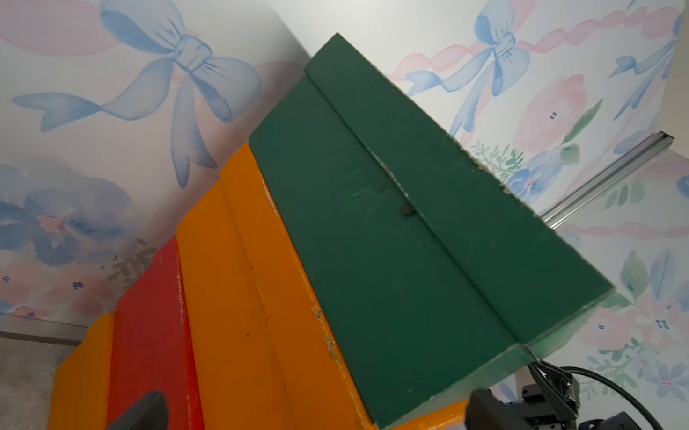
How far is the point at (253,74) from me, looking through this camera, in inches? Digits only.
12.6
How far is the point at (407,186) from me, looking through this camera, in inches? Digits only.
7.3
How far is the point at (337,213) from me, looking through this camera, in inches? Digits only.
8.1
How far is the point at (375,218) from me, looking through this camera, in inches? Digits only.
7.5
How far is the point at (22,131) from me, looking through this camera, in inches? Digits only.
10.1
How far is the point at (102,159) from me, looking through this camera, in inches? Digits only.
11.8
